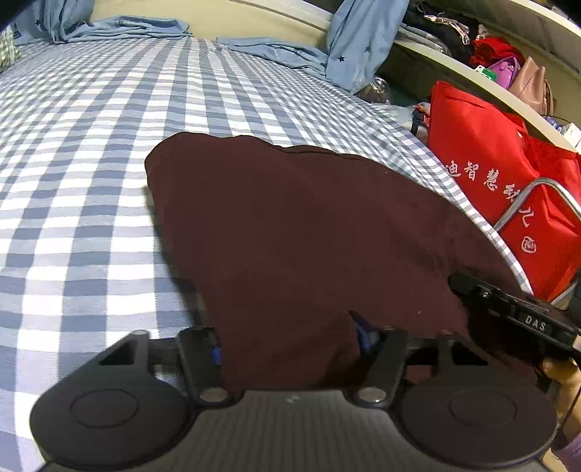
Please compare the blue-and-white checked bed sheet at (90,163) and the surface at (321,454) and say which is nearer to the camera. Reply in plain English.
Between the blue-and-white checked bed sheet at (90,163) and the surface at (321,454), the one closer to the camera is the surface at (321,454).
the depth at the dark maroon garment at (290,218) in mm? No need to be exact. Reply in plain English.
The dark maroon garment at (290,218) appears at a camera distance of 165 mm.
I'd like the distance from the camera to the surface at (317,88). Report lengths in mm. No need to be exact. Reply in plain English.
In camera coordinates, the surface at (317,88) has a depth of 767 mm.
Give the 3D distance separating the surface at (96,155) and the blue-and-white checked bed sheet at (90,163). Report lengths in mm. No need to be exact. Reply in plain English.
In the real scene, the surface at (96,155) and the blue-and-white checked bed sheet at (90,163) are separated by 16 mm, point to point.
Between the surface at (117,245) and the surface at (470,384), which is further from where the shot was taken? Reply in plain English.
Of the surface at (470,384) and the surface at (117,245), the camera is farther from the surface at (117,245).
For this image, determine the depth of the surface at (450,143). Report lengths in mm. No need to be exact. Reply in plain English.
Seen from the camera, the surface at (450,143) lies at a depth of 592 mm.
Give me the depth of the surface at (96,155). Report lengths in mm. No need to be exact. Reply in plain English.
From where the picture was taken, the surface at (96,155) is about 197 mm away.
